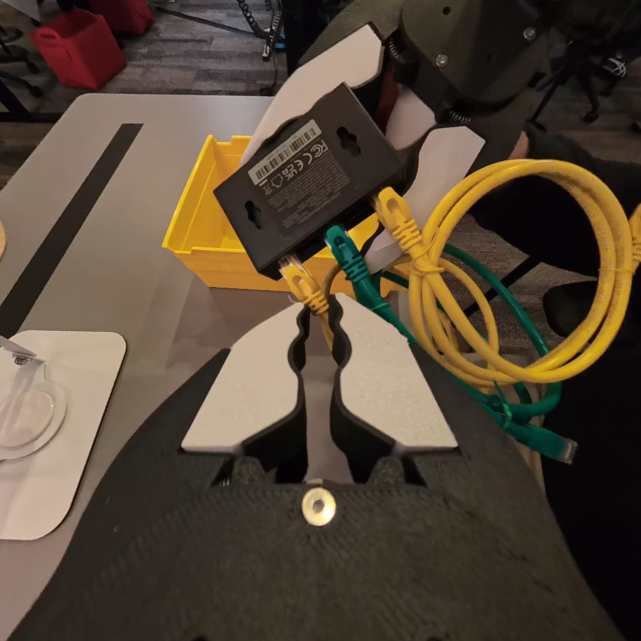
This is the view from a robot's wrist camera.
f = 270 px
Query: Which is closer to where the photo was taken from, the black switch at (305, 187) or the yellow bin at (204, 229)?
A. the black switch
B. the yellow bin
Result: A. the black switch
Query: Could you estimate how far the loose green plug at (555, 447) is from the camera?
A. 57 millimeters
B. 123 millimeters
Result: B. 123 millimeters
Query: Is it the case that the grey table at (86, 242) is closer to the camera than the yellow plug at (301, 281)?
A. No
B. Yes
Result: A. No
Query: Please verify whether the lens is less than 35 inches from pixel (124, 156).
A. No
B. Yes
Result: B. Yes
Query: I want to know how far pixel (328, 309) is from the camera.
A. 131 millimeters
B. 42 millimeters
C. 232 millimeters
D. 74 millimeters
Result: A. 131 millimeters
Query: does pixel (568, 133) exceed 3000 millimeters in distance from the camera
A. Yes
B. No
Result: B. No
